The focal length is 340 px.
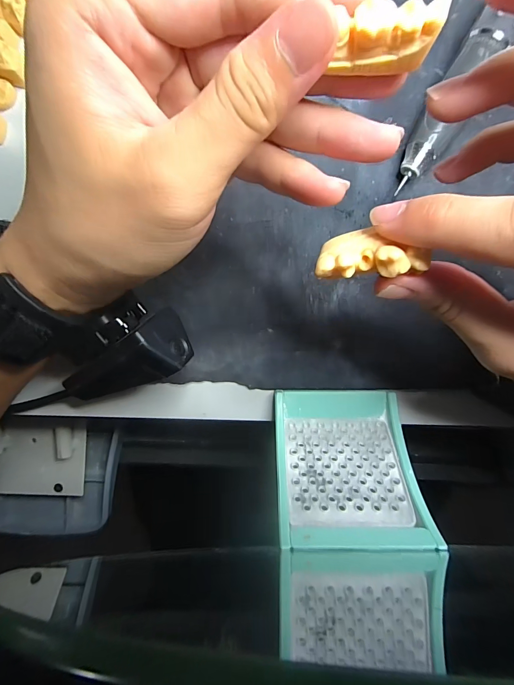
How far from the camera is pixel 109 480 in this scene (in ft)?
0.98

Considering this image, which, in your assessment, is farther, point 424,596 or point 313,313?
point 313,313

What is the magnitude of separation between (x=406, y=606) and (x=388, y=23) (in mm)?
219

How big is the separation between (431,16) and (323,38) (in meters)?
0.03

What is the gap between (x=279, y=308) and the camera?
213mm

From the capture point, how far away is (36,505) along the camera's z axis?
0.32 meters

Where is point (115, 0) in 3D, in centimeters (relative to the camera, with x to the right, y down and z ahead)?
(-3.5, -8.6, 8.6)

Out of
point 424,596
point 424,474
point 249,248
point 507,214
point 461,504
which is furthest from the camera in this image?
point 461,504

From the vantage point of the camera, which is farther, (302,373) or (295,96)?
(302,373)

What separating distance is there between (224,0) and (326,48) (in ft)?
0.10

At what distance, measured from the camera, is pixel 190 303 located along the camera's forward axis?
8.45 inches

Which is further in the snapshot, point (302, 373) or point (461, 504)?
point (461, 504)

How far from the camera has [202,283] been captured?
214 mm

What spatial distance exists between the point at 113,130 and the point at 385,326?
175mm

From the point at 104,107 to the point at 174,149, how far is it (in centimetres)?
2.3

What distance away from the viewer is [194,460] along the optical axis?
0.34 m

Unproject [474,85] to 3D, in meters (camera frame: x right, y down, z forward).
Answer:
(0.067, -0.080, 0.105)

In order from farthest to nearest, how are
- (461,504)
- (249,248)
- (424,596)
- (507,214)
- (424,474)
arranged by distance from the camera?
1. (461,504)
2. (424,474)
3. (249,248)
4. (424,596)
5. (507,214)

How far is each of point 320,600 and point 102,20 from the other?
0.23 meters

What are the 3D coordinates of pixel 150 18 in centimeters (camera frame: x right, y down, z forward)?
(-2.7, -8.4, 8.9)

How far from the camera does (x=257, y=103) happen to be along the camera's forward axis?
9.4 centimetres

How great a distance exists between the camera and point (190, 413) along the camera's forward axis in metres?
0.22

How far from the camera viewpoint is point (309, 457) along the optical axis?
19.4 cm
